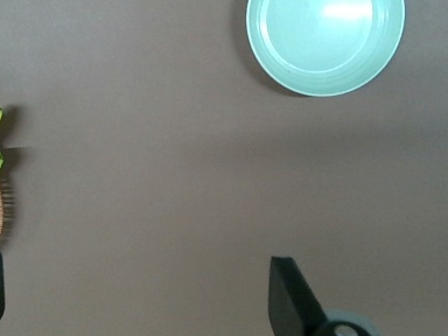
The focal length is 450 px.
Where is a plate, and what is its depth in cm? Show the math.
Location: (327, 9)
Endpoints: (246, 15), (404, 15)
Apparent span = 404 - 246 = 158 px
Actual span ~ 19.7 cm
Distance from the camera = focal length * actual span / apparent span = 450 * 19.7 / 158 = 56.1 cm
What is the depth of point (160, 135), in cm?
60.6
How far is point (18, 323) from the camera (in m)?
0.643
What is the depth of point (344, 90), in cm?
57.6
